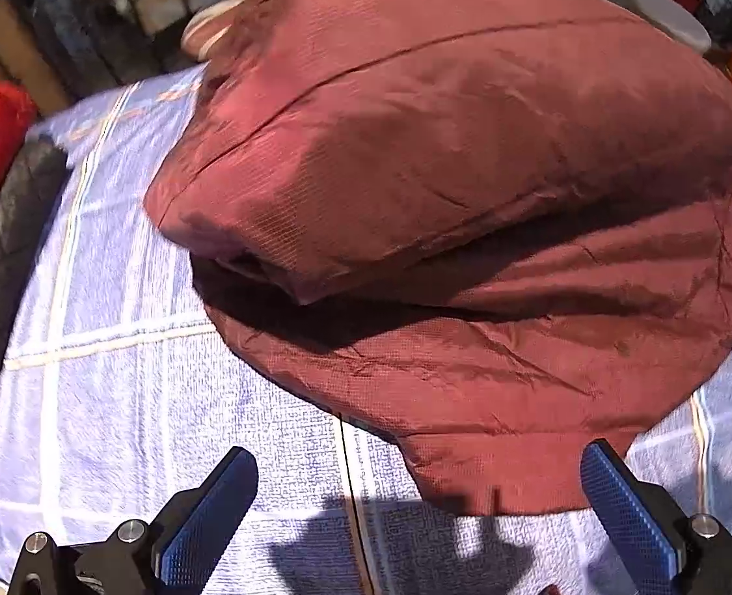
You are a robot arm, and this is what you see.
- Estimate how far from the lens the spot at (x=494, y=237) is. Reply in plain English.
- The spot at (x=494, y=237) sits about 28.1 cm away.
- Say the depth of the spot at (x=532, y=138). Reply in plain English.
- Looks like 19.6 cm.
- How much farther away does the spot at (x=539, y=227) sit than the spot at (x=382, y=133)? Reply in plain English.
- The gap is 9.7 cm.
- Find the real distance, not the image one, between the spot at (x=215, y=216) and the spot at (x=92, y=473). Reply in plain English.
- Looks like 31.5 cm.
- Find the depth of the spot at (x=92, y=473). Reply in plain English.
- Roughly 31.1 cm from the viewpoint.
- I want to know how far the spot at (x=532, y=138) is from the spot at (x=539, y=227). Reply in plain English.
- It comes to 10.2 cm.
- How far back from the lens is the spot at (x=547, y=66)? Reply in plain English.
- About 18.1 cm.
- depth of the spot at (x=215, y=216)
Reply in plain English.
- Roughly 20.6 cm.
